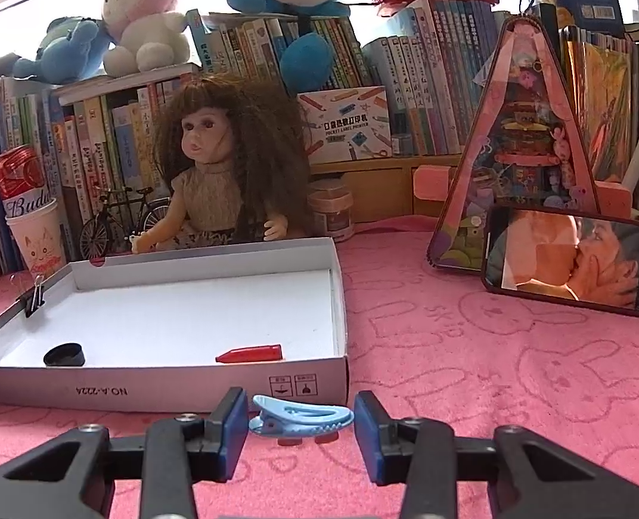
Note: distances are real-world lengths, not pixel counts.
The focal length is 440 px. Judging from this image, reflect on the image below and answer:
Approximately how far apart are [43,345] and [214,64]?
434mm

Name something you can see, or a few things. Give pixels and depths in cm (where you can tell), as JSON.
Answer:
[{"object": "white box", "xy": [163, 381], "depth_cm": 24.2}, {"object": "blue clip", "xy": [300, 419]}]

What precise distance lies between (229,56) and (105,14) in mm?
244

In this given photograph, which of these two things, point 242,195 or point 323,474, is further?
point 242,195

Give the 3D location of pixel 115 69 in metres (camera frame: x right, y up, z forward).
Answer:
(-0.294, 0.286, 0.564)

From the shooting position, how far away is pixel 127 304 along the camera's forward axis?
0.414m

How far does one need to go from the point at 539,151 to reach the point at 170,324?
1.220ft

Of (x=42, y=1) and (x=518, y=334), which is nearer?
(x=518, y=334)

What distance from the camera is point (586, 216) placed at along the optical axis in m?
0.336

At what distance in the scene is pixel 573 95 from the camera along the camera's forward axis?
544 mm

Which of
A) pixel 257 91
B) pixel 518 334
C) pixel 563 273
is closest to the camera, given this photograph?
pixel 518 334

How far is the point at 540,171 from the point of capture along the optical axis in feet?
1.253

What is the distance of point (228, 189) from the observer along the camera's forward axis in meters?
0.496

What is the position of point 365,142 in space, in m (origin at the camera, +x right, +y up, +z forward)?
(0.061, 0.157, 0.579)

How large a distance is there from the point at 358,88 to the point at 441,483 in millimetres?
558

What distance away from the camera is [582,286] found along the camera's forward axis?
1.107ft

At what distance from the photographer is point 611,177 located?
21.79 inches

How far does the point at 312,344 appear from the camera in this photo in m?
0.322
